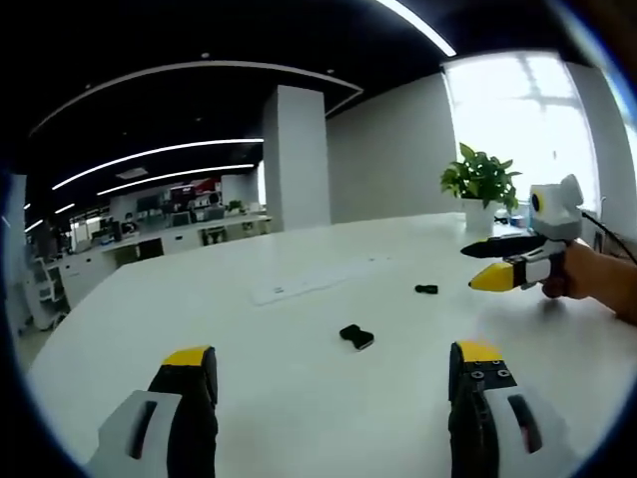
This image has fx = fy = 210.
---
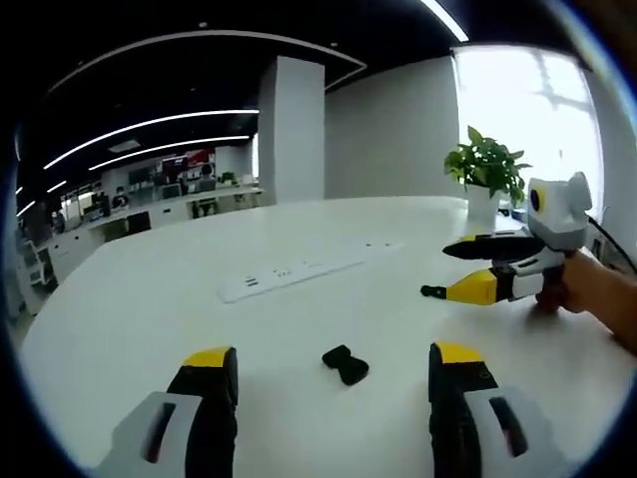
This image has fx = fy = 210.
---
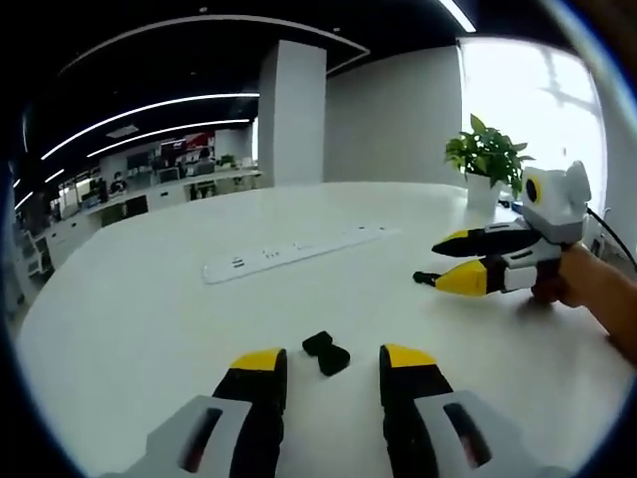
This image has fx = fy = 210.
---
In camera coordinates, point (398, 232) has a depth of 0.34 m.
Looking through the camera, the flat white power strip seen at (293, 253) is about 0.27 m away.
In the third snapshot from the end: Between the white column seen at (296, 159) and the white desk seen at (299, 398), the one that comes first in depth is the white desk.
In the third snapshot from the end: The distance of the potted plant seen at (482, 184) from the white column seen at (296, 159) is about 2.00 m.
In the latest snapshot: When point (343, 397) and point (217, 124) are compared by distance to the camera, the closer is point (343, 397).
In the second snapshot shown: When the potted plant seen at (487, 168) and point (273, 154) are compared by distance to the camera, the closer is the potted plant seen at (487, 168).
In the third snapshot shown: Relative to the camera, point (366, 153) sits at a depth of 2.50 m.
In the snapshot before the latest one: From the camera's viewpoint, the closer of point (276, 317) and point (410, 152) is point (276, 317).
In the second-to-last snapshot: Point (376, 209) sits 0.70 m from the camera.
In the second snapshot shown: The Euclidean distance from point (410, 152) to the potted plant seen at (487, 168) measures 1.78 m.
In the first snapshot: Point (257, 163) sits 4.83 m from the camera.
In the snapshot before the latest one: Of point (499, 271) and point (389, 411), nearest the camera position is point (389, 411).
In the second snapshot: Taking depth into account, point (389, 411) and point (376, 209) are 0.67 m apart.
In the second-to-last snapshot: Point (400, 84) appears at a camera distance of 1.86 m.
